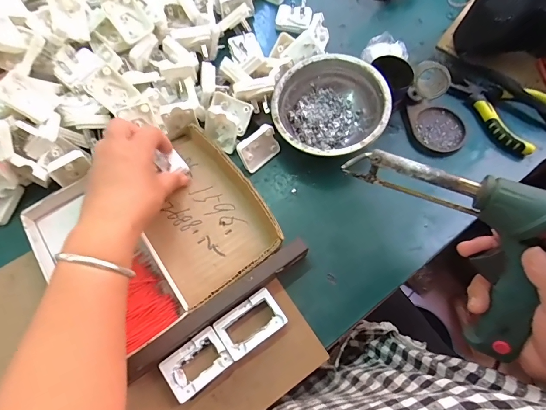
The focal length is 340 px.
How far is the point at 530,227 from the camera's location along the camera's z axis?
0.24 metres

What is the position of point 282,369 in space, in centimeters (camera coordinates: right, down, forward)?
(0.9, 15.4, 32.2)

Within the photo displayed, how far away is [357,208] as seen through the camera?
39.0 centimetres

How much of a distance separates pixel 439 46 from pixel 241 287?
41.4 centimetres

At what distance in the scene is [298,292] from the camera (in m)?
0.35

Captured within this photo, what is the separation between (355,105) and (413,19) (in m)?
0.19

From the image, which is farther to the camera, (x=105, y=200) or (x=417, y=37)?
(x=417, y=37)

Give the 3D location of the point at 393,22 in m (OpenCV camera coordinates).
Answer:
(0.172, -0.259, 0.488)

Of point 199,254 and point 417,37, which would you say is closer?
point 199,254

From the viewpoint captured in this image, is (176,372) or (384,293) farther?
(384,293)

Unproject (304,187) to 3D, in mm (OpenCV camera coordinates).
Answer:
(36, -20, 394)

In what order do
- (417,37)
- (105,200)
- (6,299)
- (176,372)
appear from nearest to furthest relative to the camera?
(105,200) < (176,372) < (6,299) < (417,37)

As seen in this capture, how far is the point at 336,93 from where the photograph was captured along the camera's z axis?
416 millimetres

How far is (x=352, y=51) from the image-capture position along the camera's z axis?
1.522 ft

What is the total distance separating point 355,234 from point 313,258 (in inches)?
2.26

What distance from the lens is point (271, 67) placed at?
408mm

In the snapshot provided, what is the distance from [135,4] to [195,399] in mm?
426

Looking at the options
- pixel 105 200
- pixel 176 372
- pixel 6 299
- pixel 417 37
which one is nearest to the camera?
pixel 105 200

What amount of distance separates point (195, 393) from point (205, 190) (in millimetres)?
198

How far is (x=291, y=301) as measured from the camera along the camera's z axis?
34.5 cm

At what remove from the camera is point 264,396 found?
0.31 meters

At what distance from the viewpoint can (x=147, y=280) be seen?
0.34 metres

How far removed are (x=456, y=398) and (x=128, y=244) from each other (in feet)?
0.84
